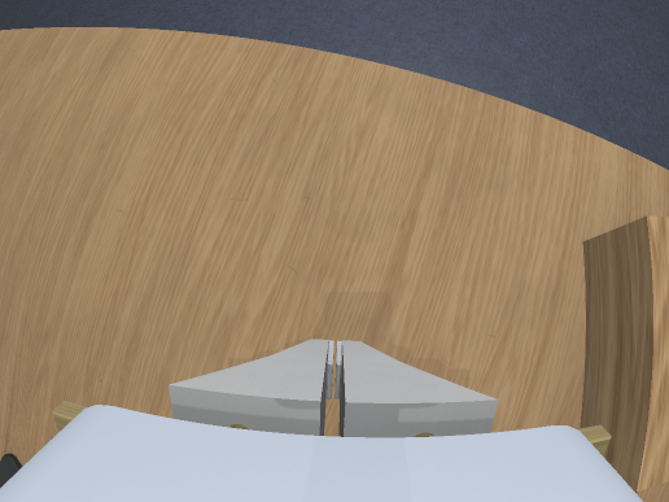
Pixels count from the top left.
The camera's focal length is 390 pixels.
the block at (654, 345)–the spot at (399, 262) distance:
140 mm
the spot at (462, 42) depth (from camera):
1026 mm
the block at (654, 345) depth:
131 mm
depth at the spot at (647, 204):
203 mm
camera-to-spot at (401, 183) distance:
220 mm
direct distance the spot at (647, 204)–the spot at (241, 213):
267 mm
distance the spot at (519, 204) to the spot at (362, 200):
94 mm
